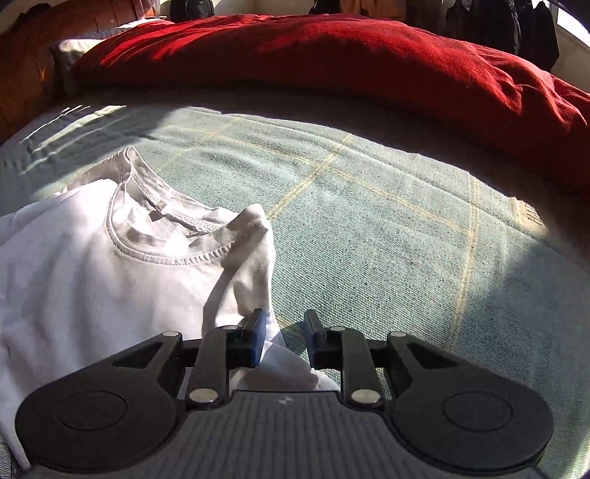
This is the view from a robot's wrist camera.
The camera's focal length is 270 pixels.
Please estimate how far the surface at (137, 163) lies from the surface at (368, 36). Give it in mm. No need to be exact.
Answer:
367
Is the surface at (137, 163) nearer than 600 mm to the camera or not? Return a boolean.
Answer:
true
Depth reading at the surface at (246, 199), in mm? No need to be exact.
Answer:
229
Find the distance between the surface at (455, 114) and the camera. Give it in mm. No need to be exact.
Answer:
285
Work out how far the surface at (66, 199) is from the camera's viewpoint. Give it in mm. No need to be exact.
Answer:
220
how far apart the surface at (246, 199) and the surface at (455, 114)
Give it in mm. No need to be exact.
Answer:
305
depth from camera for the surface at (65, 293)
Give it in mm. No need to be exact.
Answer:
163
